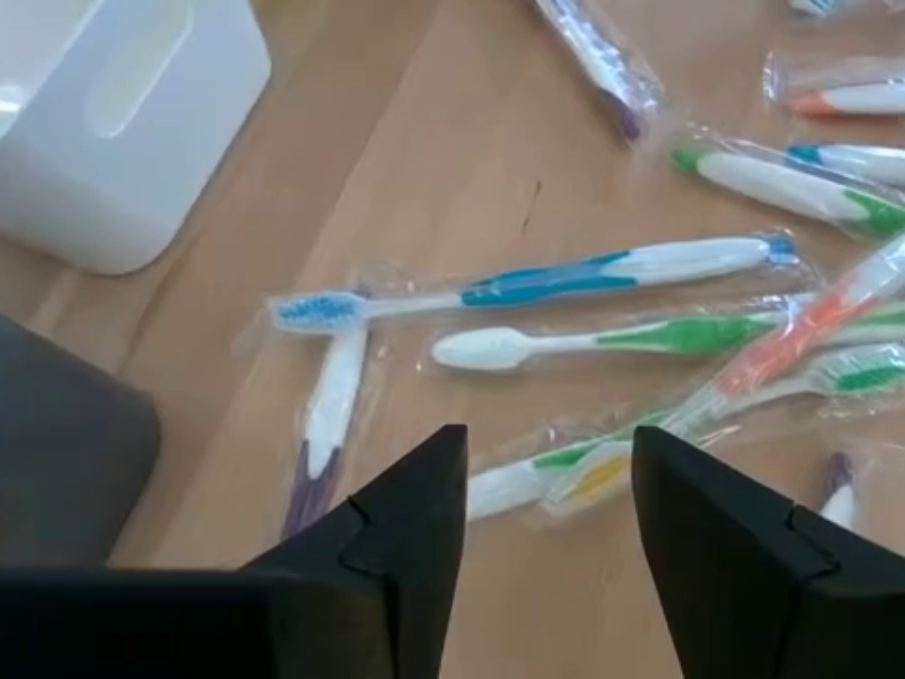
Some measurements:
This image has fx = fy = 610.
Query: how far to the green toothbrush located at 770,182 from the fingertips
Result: From the fingertips, the distance to the green toothbrush located at 770,182 comes to 163 mm.
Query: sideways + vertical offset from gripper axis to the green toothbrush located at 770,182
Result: To center the green toothbrush located at 770,182 on the tool axis, the gripper moves 90 mm right and 36 mm up.
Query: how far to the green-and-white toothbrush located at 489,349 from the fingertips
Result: From the fingertips, the distance to the green-and-white toothbrush located at 489,349 comes to 96 mm.
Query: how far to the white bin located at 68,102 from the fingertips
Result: From the fingertips, the distance to the white bin comes to 176 mm.
